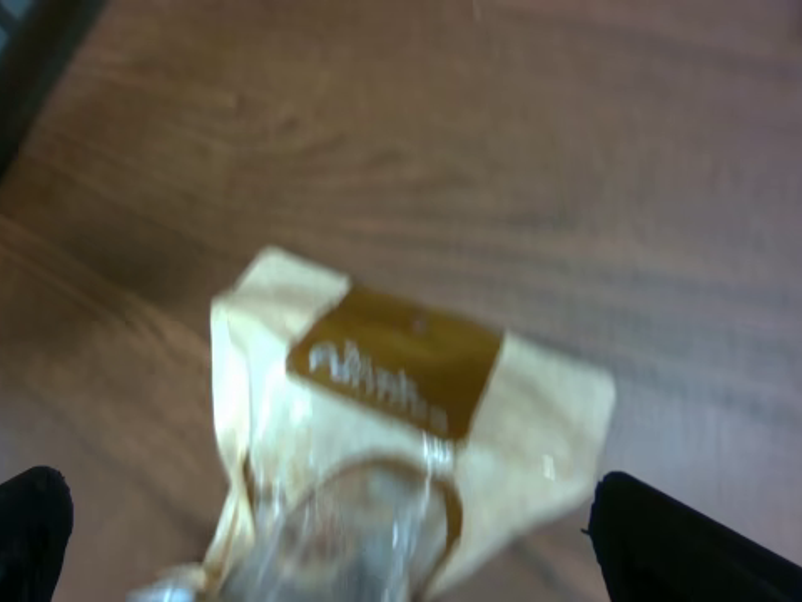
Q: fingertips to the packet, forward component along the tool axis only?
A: 8 centimeters
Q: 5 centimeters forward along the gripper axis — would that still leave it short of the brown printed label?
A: Yep
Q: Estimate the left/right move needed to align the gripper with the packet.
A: Right 3 centimeters
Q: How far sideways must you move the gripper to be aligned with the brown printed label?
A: Right 2 centimeters
